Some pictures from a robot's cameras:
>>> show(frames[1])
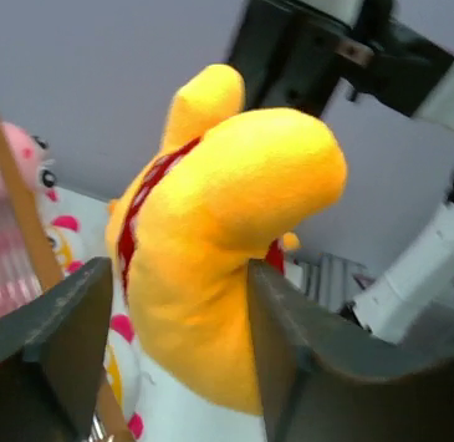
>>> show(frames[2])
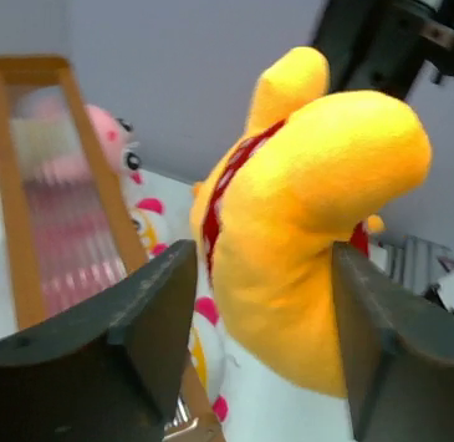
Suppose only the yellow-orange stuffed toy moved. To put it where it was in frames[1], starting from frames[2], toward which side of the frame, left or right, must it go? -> left
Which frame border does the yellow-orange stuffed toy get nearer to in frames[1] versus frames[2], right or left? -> left
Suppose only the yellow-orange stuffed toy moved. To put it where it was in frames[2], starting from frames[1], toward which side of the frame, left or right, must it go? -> right
